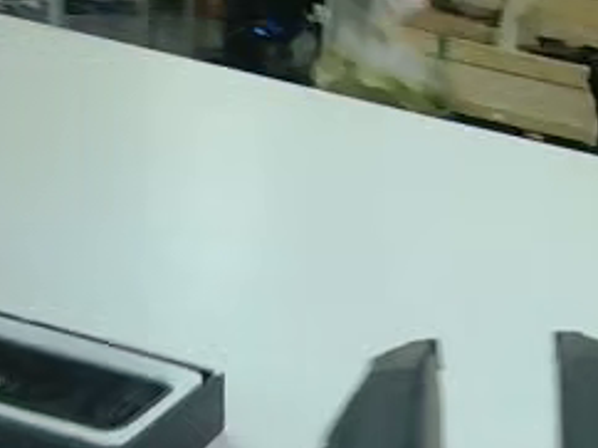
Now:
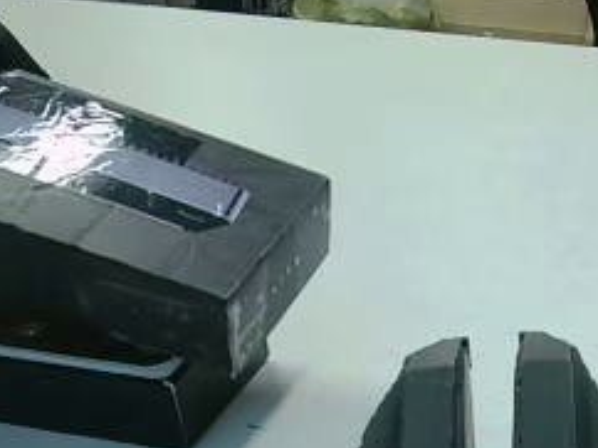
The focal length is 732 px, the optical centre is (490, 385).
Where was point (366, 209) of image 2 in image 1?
[345, 289]
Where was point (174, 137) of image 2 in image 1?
moved
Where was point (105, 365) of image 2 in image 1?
[60, 426]
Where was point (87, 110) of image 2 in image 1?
moved
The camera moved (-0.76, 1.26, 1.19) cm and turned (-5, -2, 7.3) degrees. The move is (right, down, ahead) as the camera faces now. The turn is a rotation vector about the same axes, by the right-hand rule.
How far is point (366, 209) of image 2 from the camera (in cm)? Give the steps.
In image 1: (345, 289)
Lens distortion: small
Without the rotation = (345, 289) rotated by (5, 2, -7.3) degrees = (354, 242)
Parallax in y = 242 - 209 = 33 px
Pixels from centre = 242 - 385 = -143 px
Depth = (focal length * move down - pixels from centre * move ahead) / parallax = (732 * 1.26 - (-143) * 1.19) / 33 = (922.32 - (-170.17)) / 33 = 1092.49 / 33 = 33.1 cm
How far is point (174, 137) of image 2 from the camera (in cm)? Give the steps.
In image 1: it moved, so can't triangulate
Estimated depth ~ 19.9 cm
